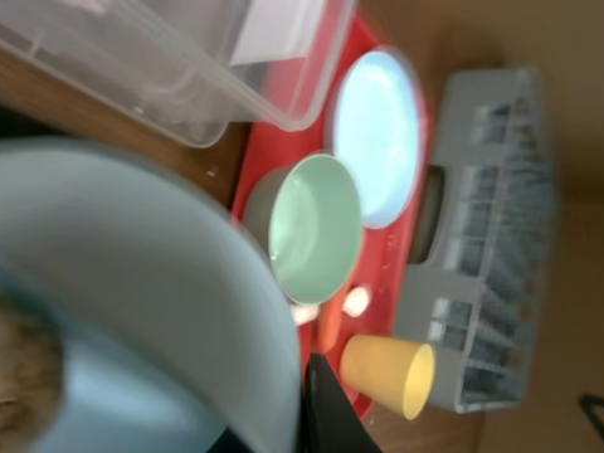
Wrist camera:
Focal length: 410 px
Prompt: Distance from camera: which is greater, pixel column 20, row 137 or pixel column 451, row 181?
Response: Pixel column 451, row 181.

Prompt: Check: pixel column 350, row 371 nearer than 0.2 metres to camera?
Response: No.

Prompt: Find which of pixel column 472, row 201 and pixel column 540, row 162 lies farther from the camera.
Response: Pixel column 540, row 162.

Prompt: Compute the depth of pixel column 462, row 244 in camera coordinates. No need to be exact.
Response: 0.54 metres.

